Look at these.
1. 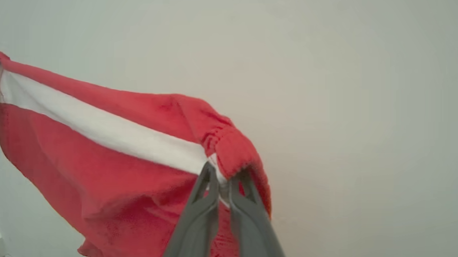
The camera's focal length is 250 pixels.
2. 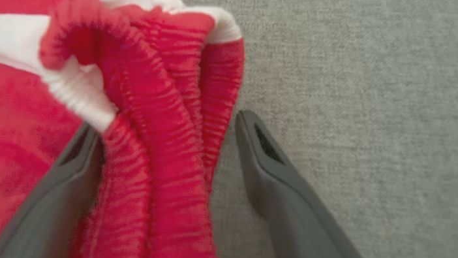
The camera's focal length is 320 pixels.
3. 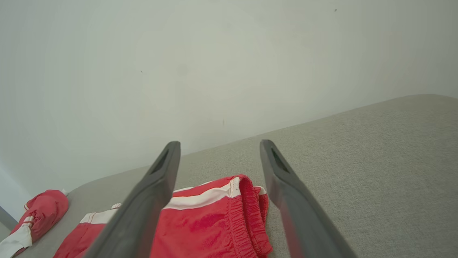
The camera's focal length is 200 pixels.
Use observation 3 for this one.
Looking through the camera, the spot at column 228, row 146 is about forty-eight centimetres away.
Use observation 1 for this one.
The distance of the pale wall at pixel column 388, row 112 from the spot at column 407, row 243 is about fifteen centimetres.
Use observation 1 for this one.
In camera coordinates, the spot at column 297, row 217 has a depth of thirty-one centimetres.
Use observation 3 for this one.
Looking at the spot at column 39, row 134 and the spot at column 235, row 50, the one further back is the spot at column 39, row 134.
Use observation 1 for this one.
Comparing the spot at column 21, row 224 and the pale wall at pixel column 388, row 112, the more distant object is the spot at column 21, row 224.
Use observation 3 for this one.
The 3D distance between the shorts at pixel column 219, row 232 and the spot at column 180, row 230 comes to six centimetres.
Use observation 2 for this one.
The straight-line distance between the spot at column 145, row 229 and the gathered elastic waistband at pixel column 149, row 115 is three centimetres.
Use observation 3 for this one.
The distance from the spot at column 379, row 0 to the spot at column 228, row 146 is fifty centimetres.
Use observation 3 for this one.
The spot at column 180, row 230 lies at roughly twenty-five centimetres from the camera.
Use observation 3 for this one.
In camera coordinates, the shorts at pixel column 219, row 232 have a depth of twenty-one centimetres.
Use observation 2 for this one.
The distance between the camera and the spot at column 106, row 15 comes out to eight centimetres.
